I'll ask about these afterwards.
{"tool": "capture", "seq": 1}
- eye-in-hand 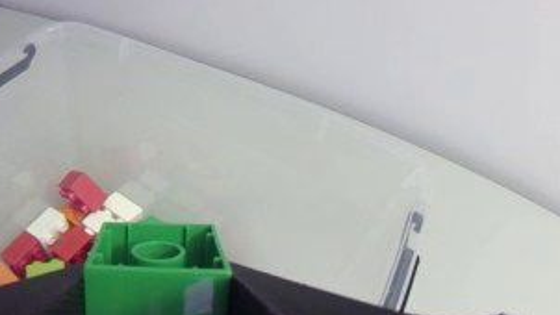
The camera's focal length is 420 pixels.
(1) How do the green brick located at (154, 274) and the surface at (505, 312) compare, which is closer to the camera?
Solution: The green brick located at (154, 274).
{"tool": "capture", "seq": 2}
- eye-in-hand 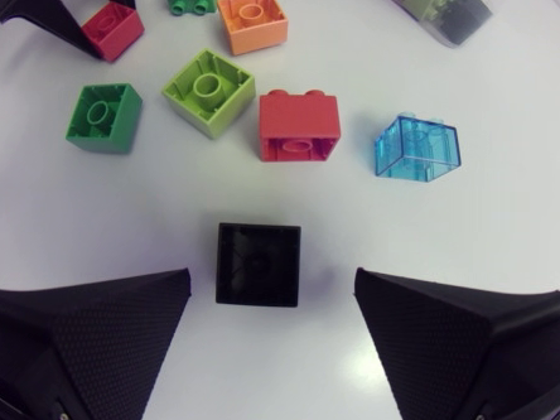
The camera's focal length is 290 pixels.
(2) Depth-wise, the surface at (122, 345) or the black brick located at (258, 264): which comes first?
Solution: The surface at (122, 345).
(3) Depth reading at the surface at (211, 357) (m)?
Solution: 0.123 m.
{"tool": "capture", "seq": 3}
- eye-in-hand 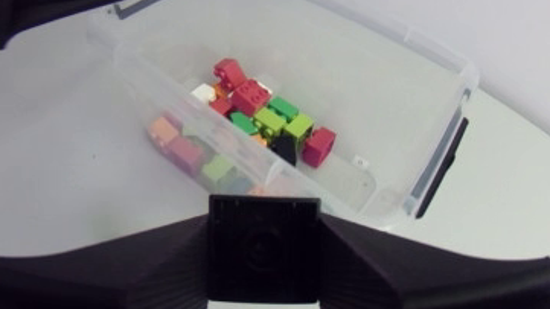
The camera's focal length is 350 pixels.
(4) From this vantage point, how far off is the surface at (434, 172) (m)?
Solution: 0.191 m.
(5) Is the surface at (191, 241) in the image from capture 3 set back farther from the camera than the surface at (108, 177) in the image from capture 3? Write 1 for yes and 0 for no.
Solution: 0
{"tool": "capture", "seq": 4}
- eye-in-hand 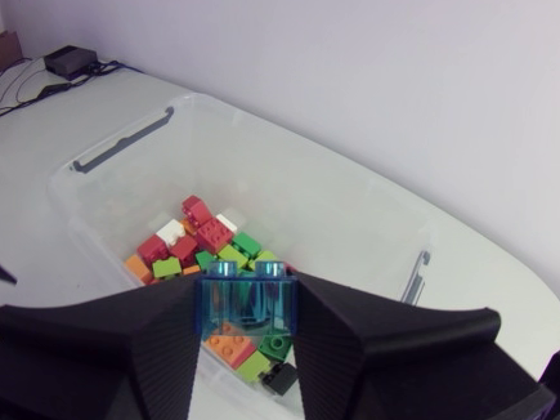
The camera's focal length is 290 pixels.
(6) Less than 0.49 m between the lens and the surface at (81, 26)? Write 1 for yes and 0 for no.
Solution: 0
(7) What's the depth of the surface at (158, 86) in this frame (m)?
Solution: 0.636 m.
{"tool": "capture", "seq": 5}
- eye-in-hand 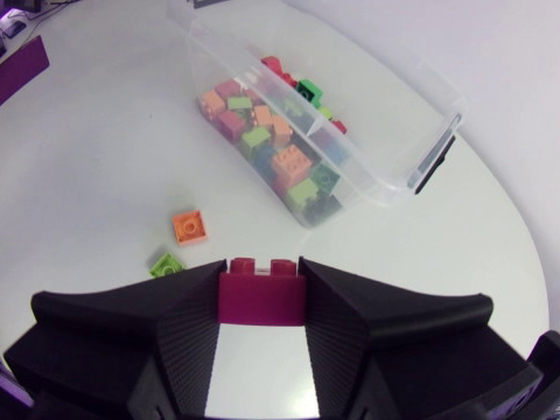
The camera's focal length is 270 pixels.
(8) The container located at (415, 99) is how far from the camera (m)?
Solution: 0.250 m.
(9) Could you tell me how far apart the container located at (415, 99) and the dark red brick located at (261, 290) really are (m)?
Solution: 0.270 m.
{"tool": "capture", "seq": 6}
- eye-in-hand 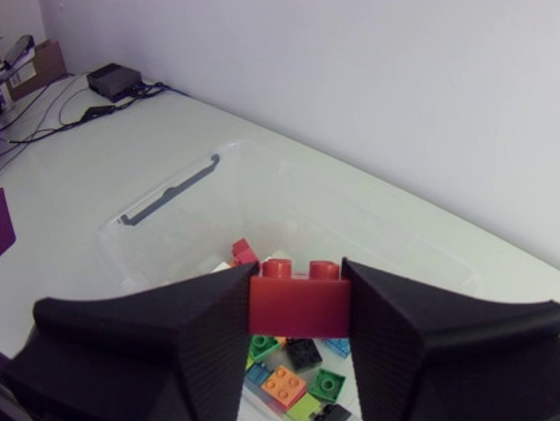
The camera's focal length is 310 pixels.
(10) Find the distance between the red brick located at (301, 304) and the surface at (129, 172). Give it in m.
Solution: 0.572 m.
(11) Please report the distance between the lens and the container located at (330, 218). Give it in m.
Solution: 0.282 m.
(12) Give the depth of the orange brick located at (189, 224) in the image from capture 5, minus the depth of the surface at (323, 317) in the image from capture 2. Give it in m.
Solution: 0.149 m.
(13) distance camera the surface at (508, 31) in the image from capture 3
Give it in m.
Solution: 0.414 m.
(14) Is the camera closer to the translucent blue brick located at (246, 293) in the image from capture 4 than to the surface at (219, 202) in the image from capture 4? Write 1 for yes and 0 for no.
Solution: 1
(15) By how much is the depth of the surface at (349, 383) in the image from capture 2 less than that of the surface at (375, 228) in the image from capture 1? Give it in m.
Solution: 0.125 m.
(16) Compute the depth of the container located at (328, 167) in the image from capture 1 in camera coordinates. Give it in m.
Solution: 0.247 m.
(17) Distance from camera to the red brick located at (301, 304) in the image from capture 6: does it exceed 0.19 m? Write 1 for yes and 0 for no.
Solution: 0
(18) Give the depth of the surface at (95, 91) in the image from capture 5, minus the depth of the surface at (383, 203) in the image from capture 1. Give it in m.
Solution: 0.094 m.
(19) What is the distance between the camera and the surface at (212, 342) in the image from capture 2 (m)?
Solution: 0.124 m.
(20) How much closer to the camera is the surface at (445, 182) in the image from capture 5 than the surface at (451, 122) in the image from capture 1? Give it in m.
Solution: 0.105 m.
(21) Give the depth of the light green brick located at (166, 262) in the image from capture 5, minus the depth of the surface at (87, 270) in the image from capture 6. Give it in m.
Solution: -0.145 m.
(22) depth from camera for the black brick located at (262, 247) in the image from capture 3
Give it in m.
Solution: 0.094 m.
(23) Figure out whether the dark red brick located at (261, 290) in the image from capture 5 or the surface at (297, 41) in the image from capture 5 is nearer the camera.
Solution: The dark red brick located at (261, 290) in the image from capture 5.
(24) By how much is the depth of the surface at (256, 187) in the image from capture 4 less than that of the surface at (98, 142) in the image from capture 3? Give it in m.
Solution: 0.077 m.
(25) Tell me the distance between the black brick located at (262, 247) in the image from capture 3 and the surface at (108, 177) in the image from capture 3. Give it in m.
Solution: 0.320 m.
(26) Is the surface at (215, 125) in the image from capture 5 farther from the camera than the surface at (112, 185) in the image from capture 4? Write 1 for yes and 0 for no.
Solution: 1
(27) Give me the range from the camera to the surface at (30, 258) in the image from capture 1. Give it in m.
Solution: 0.289 m.
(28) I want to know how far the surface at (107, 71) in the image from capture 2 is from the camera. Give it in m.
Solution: 0.143 m.
